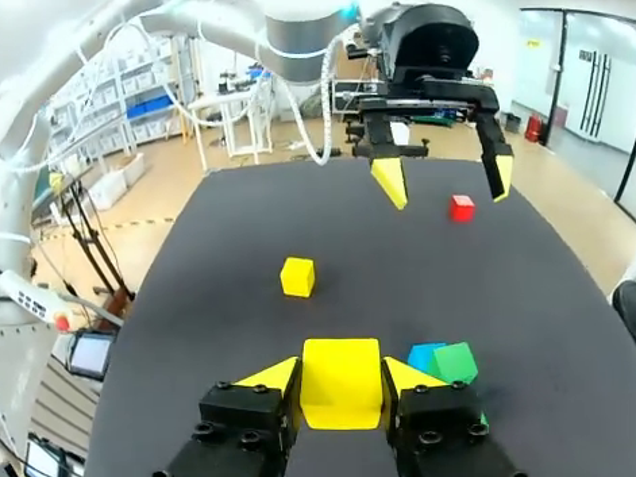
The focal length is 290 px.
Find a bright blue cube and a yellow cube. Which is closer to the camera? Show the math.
Bright blue cube: pixel (419, 358), depth ≈ 22.9 cm
Yellow cube: pixel (296, 274), depth ≈ 30.4 cm
Depths: 22.9 < 30.4
Answer: bright blue cube
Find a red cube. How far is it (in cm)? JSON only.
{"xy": [461, 212], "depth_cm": 43.0}
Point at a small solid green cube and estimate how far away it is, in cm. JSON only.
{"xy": [453, 362], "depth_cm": 19.3}
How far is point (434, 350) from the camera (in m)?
0.201
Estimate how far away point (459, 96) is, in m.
0.211
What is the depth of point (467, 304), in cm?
31.0
